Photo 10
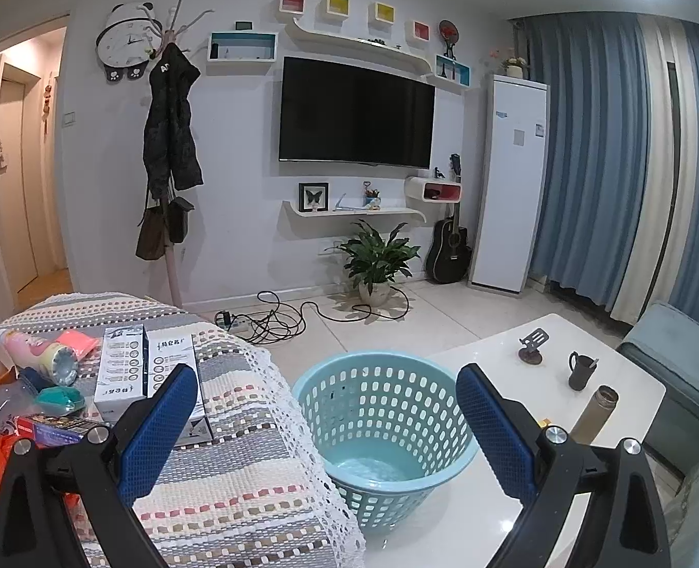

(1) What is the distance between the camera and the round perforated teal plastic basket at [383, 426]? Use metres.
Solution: about 0.6 meters
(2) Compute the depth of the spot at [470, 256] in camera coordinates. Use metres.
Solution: about 2.5 meters
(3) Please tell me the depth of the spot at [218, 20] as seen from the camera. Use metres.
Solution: about 1.2 meters
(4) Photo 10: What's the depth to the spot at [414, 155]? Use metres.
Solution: about 2.0 meters
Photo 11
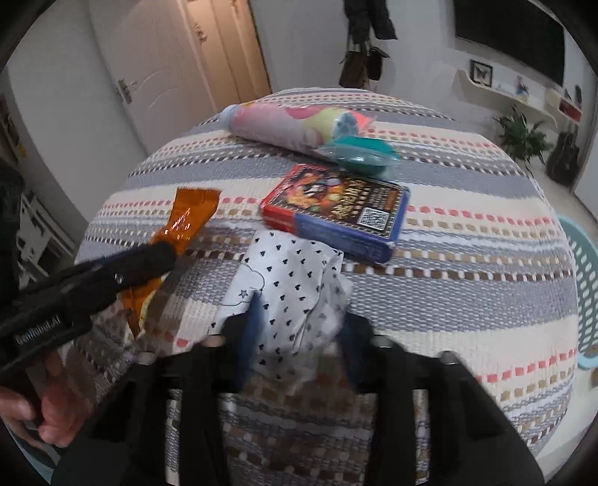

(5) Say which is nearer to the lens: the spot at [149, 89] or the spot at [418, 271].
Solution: the spot at [418, 271]
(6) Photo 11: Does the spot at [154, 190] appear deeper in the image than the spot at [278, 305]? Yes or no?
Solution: yes
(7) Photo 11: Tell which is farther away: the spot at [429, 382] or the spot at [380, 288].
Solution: the spot at [380, 288]
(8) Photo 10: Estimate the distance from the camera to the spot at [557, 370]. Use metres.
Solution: about 0.9 meters
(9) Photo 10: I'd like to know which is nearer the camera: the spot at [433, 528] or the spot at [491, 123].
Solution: the spot at [433, 528]
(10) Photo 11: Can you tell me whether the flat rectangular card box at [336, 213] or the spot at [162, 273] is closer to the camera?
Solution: the spot at [162, 273]
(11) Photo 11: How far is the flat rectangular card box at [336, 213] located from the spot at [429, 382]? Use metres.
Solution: about 0.1 meters
